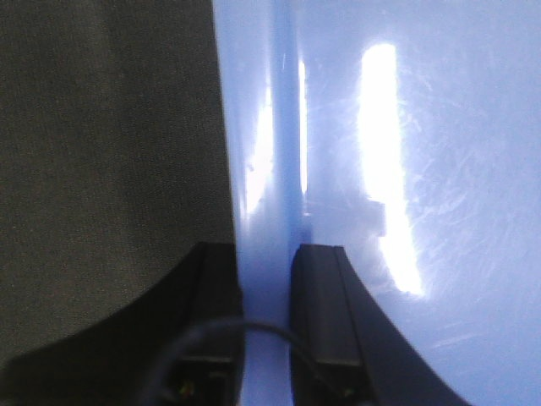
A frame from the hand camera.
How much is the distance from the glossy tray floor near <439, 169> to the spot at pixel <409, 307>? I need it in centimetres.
5
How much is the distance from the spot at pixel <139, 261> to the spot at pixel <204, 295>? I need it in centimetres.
18
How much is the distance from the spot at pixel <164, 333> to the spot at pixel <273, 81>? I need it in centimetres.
6
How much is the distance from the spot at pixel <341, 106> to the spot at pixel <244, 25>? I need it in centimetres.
6
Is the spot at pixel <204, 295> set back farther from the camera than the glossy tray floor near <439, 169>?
No
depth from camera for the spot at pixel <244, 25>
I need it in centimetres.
10
